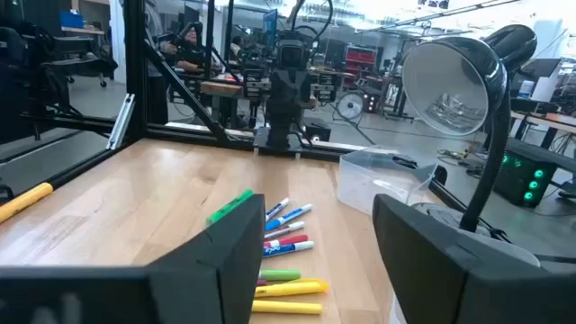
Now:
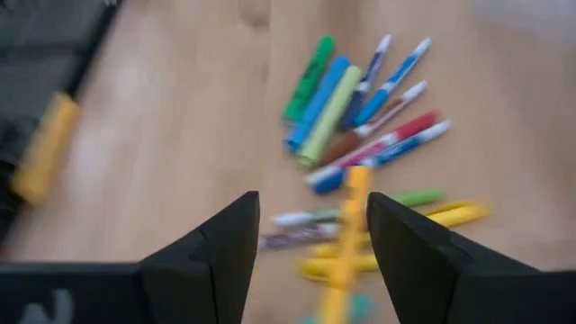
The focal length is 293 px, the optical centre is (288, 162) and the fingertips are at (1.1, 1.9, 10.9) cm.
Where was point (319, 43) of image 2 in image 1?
[243, 191]
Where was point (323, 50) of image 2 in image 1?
[245, 194]
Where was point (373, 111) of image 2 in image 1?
[271, 228]
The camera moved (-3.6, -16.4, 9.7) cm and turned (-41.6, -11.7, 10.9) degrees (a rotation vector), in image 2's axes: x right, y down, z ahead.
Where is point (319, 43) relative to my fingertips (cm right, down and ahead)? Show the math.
Same point in image 1: (243, 191)
Lens distortion: small
Without the rotation = (243, 191) rotated by (41.6, 11.7, -10.9) degrees = (286, -44)
Shift in y = -44 - 43 = -87 px
Pixels from centre = -44 - 162 = -206 px
Depth = (focal length * move down - pixels from centre * move ahead) / shift = (293 * (-16.4) - (-206) * 9.7) / (-87) = (-4805.2 - (-1998.2)) / (-87) = -2807 / (-87) = 32.3 cm
Right of the camera = (x - centre x) * depth / focal length = (319 - 288) * 32.3 / 293 = 3.4 cm
Down from the camera = (y - centre y) * depth / focal length = (43 - 162) * 32.3 / 293 = -13.1 cm
From the fingertips = (right, down, depth) - fingertips = (3.4, -13.1, 32.3) - (1.1, 1.9, 10.9) = (2.3, -15.0, 21.4) cm
Is that point where the fingertips would close? no
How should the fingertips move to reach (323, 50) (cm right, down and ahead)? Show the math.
Same point in image 1: (245, 194)
Lens distortion: small
Without the rotation = (245, 194) rotated by (41.6, 11.7, -10.9) degrees = (289, -41)
Shift in y = -41 - 50 = -91 px
Pixels from centre = -41 - 162 = -203 px
Depth = (focal length * move down - pixels from centre * move ahead) / shift = (293 * (-16.4) - (-203) * 9.7) / (-91) = (-4805.2 - (-1969.1)) / (-91) = -2836.1 / (-91) = 31.2 cm
Right of the camera = (x - centre x) * depth / focal length = (323 - 288) * 31.2 / 293 = 3.7 cm
Down from the camera = (y - centre y) * depth / focal length = (50 - 162) * 31.2 / 293 = -11.9 cm
From the fingertips = (right, down, depth) - fingertips = (3.7, -11.9, 31.2) - (1.1, 1.9, 10.9) = (2.6, -13.8, 20.3) cm
Is that point where the fingertips would close? no
